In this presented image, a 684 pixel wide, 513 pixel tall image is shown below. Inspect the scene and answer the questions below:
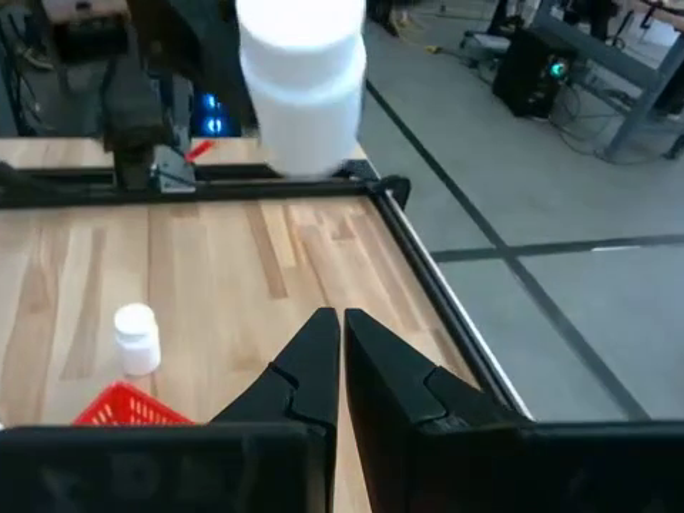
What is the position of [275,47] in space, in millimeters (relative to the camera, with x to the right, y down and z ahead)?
(-18, -56, 122)

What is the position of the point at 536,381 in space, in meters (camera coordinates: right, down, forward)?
(0.686, 0.441, 1.692)

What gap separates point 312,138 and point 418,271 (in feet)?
1.693

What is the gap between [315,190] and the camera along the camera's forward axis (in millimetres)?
749

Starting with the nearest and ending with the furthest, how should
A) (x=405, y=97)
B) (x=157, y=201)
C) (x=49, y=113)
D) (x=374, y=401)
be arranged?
(x=374, y=401) → (x=157, y=201) → (x=49, y=113) → (x=405, y=97)

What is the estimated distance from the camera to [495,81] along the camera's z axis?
374.2cm

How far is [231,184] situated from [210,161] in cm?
6.8

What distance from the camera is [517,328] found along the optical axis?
1.875 m

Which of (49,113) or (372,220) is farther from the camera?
(49,113)

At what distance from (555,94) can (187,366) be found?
3.670 meters

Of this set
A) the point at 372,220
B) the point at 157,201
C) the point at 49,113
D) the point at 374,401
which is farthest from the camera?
the point at 49,113

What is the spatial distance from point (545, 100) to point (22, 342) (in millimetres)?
3725

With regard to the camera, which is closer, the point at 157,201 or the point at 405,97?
the point at 157,201

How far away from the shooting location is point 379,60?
12.873 feet

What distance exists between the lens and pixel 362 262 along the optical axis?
655mm

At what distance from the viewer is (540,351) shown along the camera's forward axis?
180.8 centimetres

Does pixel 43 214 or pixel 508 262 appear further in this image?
pixel 508 262

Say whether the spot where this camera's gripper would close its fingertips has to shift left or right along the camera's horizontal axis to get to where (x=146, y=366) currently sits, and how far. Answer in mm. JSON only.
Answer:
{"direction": "left", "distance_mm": 200}

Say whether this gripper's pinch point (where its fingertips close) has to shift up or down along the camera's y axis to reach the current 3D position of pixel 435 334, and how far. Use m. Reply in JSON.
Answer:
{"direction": "down", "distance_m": 0.078}

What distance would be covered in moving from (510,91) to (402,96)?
0.845 metres

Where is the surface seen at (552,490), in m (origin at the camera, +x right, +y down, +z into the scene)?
(0.016, 0.018, 0.037)

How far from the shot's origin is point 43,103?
66.98 inches

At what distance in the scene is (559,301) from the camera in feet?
6.704

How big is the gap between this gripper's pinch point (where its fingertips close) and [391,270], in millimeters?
548

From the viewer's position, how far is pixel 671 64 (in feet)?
9.322

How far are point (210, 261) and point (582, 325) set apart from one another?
1.803 metres

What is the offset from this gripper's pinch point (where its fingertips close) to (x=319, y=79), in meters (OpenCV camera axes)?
(-0.009, -0.069, 0.022)
